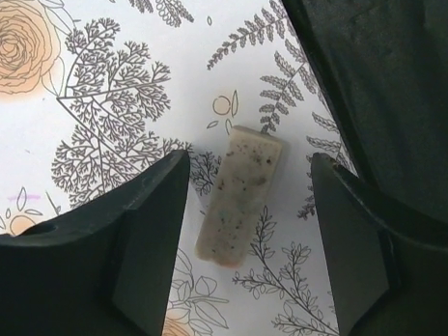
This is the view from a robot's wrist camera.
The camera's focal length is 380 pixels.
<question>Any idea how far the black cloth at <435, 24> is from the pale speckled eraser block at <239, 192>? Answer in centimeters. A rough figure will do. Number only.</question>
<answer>10</answer>
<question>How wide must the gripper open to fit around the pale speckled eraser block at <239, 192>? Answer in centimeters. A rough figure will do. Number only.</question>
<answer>2</answer>
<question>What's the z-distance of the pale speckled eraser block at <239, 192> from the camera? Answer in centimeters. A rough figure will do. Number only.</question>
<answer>14</answer>
